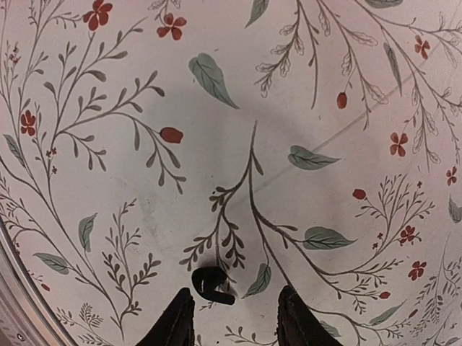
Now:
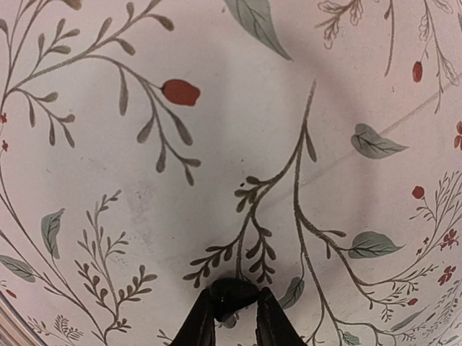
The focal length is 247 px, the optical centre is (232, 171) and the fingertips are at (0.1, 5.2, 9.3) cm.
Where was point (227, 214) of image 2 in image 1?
[206, 213]
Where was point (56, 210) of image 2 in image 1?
[91, 214]
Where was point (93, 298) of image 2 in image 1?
[113, 283]
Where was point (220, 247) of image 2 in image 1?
[203, 237]
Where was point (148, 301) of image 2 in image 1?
[154, 284]
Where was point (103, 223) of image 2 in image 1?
[124, 222]
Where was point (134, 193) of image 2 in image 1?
[145, 200]
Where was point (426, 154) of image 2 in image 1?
[361, 163]
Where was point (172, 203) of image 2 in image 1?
[169, 206]
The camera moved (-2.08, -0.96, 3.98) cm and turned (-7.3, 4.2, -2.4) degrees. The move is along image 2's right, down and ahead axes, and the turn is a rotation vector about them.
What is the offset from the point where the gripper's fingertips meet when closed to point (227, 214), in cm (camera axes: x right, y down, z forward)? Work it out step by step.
In image 1: (206, 213)
Lens distortion: small
With the camera's turn undone = (206, 213) rotated by (7.3, -4.2, 2.4) degrees = (187, 180)
Parallax in x = 187 - 227 = -40 px
Pixels from centre = 187 - 232 = -45 px
Depth = (focal length * move right - pixels from centre * move ahead) / parallax = (247 * (-2.08) - (-45) * 3.98) / (-40) = (-513.76 - (-179.1)) / (-40) = -334.66 / (-40) = 8.4 cm
Right of the camera = (x - centre x) * depth / focal length = (227 - 232) * 8.4 / 247 = -0.2 cm
Down from the camera = (y - centre y) * depth / focal length = (214 - 171) * 8.4 / 247 = 1.5 cm
From the fingertips = (right, down, depth) - fingertips = (-0.2, 1.5, 8.4) - (0.1, 5.2, 9.3) = (-0.3, -3.7, -0.9) cm
Between the fingers? no
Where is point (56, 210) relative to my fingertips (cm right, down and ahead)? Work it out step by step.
In image 1: (91, 214)
Lens distortion: significant, but it mostly cancels in the depth
With the camera's turn undone = (91, 214) rotated by (7.3, -4.2, 2.4) degrees = (67, 177)
Parallax in y = 177 - 210 = -33 px
Pixels from centre = 177 - 171 = 6 px
Depth = (focal length * move down - pixels from centre * move ahead) / parallax = (247 * (-0.96) - 6 * 3.98) / (-33) = (-237.12 - 23.88) / (-33) = -261 / (-33) = 7.9 cm
Right of the camera: about -6.9 cm
Down from the camera: about 1.5 cm
From the fingertips = (right, down, depth) - fingertips = (-6.9, 1.5, 7.9) - (0.1, 5.2, 9.3) = (-7.0, -3.7, -1.4) cm
Between the fingers? no
